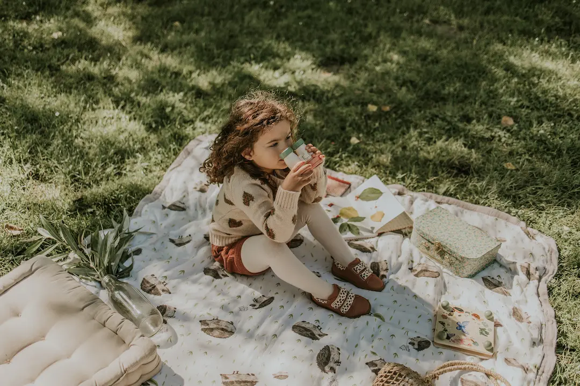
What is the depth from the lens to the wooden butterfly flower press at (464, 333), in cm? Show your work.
Edges: (434, 323), (494, 336)
True size parallel to the image plane ≈ 30.2 cm
Size in the image = sqrt((494 - 434)^2 + (336 - 323)^2) = 61 px
Focal length ≈ 480 px
Depth = focal length * true size / size in the image = 480 * 30.2 / 61 = 237.6 cm
